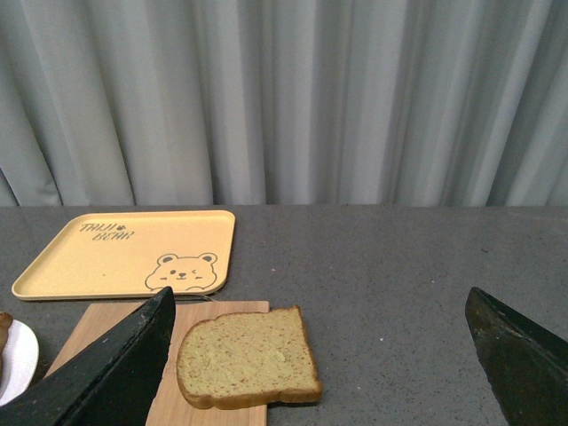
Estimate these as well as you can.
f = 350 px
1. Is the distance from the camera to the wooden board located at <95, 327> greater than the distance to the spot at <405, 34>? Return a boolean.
false
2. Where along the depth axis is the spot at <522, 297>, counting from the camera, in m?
approx. 0.497 m
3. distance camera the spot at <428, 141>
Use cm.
approx. 68.8 cm
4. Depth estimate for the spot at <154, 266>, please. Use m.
approx. 0.561 m
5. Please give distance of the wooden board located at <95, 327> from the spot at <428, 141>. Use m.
approx. 0.641 m
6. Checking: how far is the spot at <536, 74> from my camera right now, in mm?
approx. 623 mm
